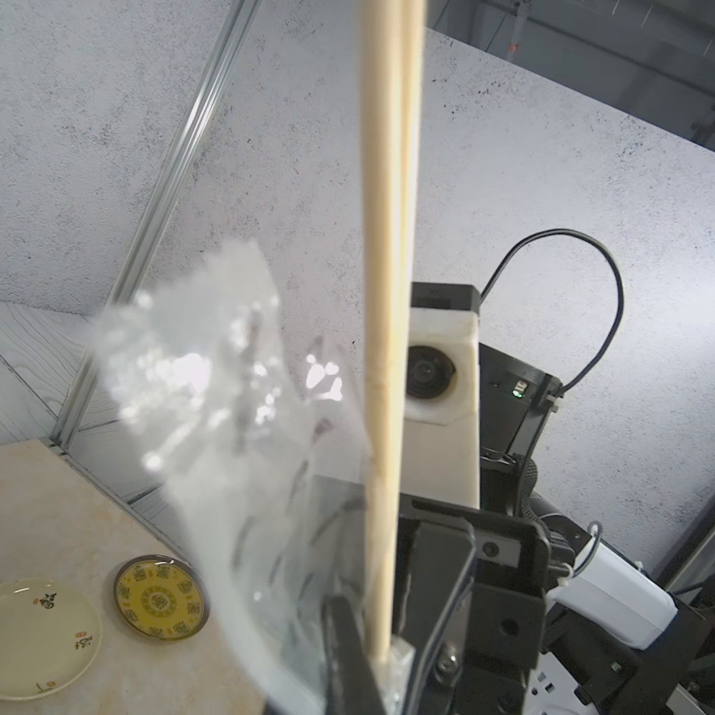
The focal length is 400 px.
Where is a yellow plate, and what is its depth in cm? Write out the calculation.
Location: (158, 594)
Edge pixels: (143, 556), (176, 640)
Apparent size = √((176 − 143)² + (640 − 556)²) = 90 px
Real size ≈ 13.3 cm
Depth = focal length × real size ÷ apparent size = 400 × 13.3 ÷ 90 = 59.1 cm
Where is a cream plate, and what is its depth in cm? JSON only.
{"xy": [27, 631], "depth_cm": 47.1}
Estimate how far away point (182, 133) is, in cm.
72.4
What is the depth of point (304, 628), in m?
0.081
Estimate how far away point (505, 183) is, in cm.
62.0
